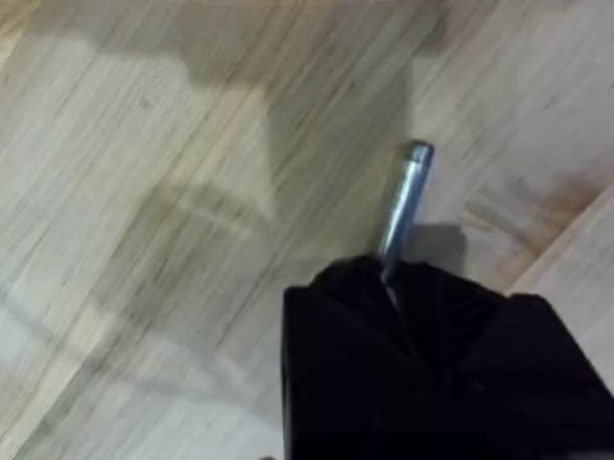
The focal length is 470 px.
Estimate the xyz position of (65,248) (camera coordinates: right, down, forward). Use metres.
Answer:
(-0.104, 0.008, 0.194)

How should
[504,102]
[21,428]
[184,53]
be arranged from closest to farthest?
[184,53] → [504,102] → [21,428]

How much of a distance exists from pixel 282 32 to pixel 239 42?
0.055ft

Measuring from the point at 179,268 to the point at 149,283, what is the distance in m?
0.01

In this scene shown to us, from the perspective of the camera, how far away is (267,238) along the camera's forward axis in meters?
0.20

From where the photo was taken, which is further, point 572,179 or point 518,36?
point 572,179

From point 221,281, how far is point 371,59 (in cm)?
11.2

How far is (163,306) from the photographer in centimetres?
20.7

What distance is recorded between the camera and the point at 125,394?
21.9 centimetres

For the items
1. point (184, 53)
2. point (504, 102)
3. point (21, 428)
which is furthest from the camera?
point (21, 428)

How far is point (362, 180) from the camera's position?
20.0cm

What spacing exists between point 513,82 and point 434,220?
63 millimetres

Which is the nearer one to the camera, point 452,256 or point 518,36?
point 518,36

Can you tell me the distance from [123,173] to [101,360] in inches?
3.59

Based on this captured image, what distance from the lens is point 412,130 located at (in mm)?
196

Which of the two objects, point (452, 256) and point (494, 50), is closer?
point (494, 50)

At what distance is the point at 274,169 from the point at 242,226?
1.13 inches

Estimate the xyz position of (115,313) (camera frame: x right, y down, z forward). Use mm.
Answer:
(-87, 38, 206)

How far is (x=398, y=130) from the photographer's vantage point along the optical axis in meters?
0.20

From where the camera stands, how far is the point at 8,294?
197mm

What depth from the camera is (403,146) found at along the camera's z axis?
0.649ft

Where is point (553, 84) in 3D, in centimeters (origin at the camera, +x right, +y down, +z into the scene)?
(9.9, -5.9, 19.7)

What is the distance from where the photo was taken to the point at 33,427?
0.22 meters
